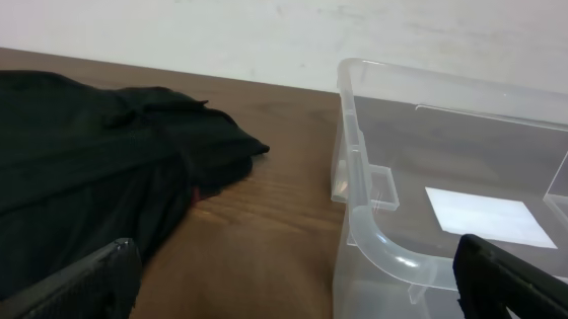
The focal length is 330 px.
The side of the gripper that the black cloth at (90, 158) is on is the left.
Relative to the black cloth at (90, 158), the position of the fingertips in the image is lower.
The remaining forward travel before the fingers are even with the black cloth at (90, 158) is 15.9 centimeters.
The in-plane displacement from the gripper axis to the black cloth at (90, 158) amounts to 16.1 centimeters left and 6.0 centimeters down.
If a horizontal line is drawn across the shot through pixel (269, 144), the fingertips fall below it.
